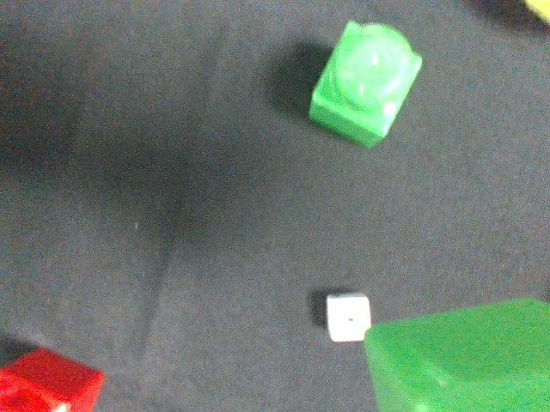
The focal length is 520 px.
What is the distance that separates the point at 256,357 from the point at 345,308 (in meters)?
0.05

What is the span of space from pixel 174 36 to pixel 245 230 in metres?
0.09

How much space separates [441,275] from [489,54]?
0.10m

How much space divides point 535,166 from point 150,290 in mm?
179

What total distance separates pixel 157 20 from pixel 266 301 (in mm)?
135

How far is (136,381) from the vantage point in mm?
236

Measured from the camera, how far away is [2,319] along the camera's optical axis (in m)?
0.24

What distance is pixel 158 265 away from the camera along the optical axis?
0.772 ft

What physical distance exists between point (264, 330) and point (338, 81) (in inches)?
4.50

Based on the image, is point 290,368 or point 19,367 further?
point 290,368

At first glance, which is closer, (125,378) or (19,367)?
(19,367)

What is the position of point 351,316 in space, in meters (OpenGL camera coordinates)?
(0.031, -0.046, -0.217)

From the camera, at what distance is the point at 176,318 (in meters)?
0.23

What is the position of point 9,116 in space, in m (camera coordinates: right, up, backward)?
(-0.119, 0.041, -0.236)

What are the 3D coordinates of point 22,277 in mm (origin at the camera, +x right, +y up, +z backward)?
(-113, -32, -236)

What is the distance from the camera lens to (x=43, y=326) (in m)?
0.24

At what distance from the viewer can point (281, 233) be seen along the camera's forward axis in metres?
0.23

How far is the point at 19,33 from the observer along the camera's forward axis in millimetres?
235

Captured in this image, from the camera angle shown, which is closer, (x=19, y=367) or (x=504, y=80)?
(x=19, y=367)

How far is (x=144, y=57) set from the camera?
234 millimetres

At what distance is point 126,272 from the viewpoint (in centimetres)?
23.6
